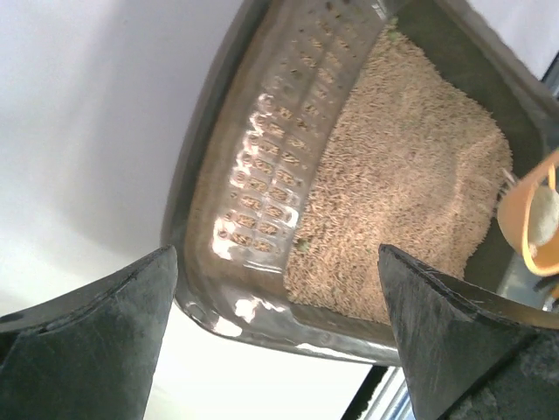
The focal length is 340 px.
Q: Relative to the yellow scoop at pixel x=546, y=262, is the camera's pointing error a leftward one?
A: Yes.
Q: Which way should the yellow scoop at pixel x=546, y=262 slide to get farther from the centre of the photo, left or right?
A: Right.
